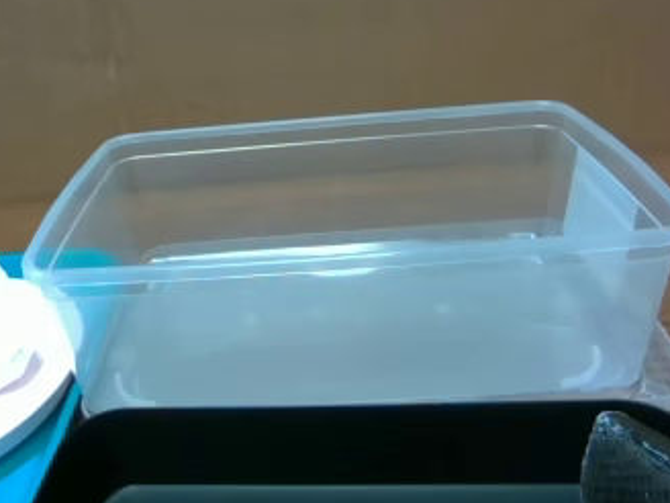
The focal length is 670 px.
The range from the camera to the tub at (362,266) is 30.4 centimeters.
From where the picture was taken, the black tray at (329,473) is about 31.7 centimeters away.
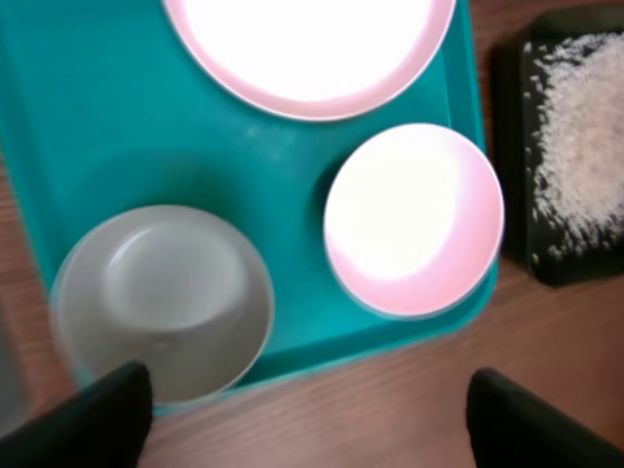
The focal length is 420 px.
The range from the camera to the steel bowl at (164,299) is 28.4 centimeters.
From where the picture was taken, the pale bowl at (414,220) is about 29.9 centimeters away.
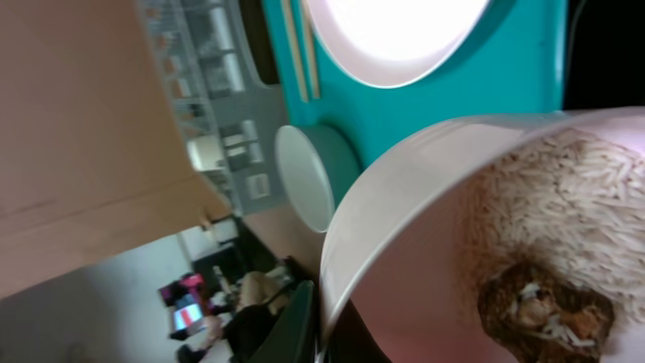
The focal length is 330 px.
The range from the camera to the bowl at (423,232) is 12.2 centimeters.
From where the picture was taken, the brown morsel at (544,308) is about 12.2 centimeters away.
